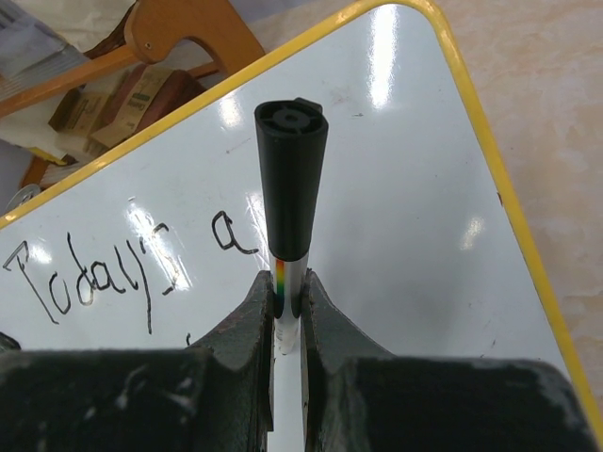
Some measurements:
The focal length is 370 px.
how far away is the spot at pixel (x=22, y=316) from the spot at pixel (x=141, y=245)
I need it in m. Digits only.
0.114

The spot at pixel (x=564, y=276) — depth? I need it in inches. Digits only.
9.9

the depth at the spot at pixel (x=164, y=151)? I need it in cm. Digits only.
19.0

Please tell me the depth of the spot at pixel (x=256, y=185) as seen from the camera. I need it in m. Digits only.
0.183

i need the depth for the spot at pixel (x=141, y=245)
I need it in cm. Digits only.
20.8

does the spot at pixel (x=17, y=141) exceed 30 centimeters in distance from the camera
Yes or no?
yes

